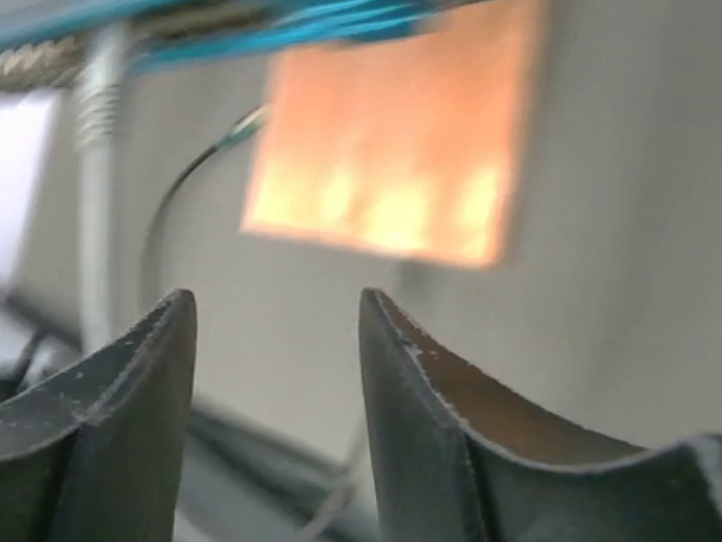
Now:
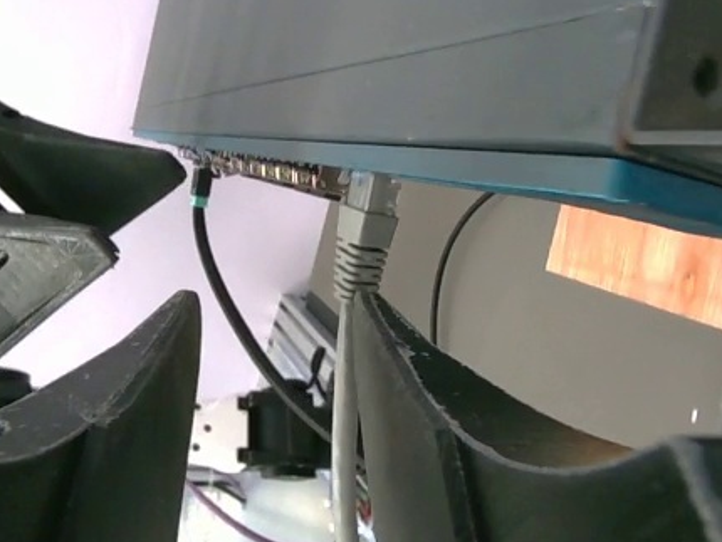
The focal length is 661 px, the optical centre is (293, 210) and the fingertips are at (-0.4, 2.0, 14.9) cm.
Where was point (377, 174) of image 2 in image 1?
[118, 17]
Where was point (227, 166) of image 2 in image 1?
out of view
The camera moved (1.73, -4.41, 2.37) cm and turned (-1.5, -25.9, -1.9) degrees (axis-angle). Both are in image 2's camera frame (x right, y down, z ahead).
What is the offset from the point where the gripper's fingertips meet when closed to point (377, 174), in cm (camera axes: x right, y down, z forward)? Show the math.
Match in image 1: (118, 17)
Lens distortion: small
With the camera's turn undone = (118, 17) rotated by (1.5, 25.9, 1.9) degrees = (429, 0)
Disparity in y = 0 - 174 = -174 px
Pixels from centre = 0 - 210 = -210 px
Depth = (focal length × move down - pixels from centre × move ahead) / disparity = (661 × (-4.41) - (-210) × 2.37) / (-174) = (-2915.01 - (-497.7)) / (-174) = -2417.31 / (-174) = 13.9 cm
Right of the camera = (x - centre x) × depth / focal length = (377 - 293) × 13.9 / 661 = 1.8 cm
Down from the camera = (y - centre y) × depth / focal length = (174 - 210) × 13.9 / 661 = -0.8 cm
From the fingertips = (right, down, depth) - fingertips = (1.8, -0.8, 13.9) - (-0.4, 2.0, 14.9) = (2.2, -2.8, -1.0) cm
Would closing now pinch that exact spot? no
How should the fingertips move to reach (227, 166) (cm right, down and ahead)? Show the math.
Match in image 1: out of view, so can't triangulate
Estimated depth ≈ 25.8 cm
Right of the camera = (x - centre x) × depth / focal length = (227 - 293) × 25.8 / 661 = -2.6 cm
Down from the camera = (y - centre y) × depth / focal length = (166 - 210) × 25.8 / 661 = -1.7 cm
From the fingertips = (right, down, depth) - fingertips = (-2.6, -1.7, 25.8) - (-0.4, 2.0, 14.9) = (-2.2, -3.7, 10.9) cm
Would closing now pinch that exact spot? no
